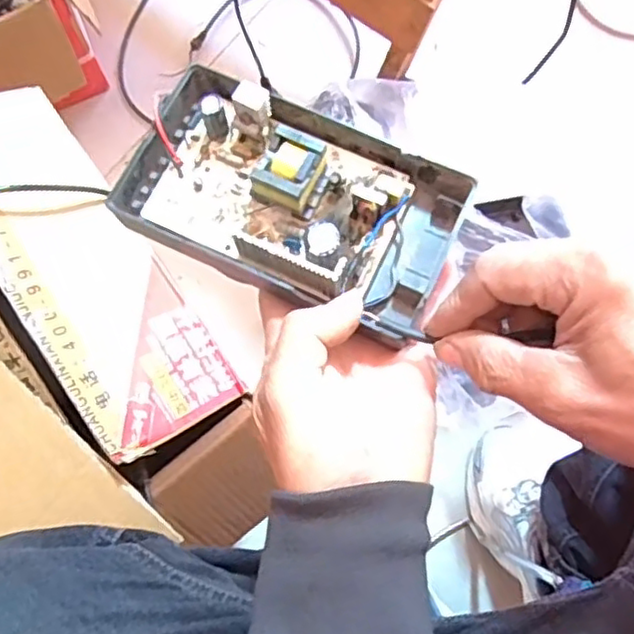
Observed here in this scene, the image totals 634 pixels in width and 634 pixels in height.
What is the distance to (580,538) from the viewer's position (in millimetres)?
560

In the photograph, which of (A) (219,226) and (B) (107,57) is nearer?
(A) (219,226)

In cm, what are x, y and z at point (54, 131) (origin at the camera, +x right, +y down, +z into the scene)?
(-21.3, -15.0, 54.4)

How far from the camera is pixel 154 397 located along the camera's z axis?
1.578 ft

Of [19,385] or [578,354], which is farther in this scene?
[19,385]

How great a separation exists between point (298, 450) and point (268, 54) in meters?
0.719

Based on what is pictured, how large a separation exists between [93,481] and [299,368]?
0.788ft

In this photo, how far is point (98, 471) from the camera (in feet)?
1.515

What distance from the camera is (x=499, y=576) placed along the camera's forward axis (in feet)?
2.424

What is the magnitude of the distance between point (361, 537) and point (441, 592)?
0.530m

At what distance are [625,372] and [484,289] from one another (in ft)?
0.209

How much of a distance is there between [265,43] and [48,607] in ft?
2.494

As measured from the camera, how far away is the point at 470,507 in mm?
754

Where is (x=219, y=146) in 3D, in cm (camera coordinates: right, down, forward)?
(-5.3, -9.2, 36.2)

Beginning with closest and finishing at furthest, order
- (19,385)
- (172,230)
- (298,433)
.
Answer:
(298,433) < (172,230) < (19,385)

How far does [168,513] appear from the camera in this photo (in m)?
0.509

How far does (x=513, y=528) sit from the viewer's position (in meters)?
0.665

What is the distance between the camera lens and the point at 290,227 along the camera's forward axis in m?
0.349

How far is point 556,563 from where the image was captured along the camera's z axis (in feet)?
1.877

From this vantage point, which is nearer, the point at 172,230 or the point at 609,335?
the point at 609,335

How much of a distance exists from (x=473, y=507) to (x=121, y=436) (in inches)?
17.53

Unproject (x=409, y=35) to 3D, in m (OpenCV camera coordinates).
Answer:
(0.106, -0.324, 0.772)

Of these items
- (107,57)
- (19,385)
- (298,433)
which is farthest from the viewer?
(107,57)
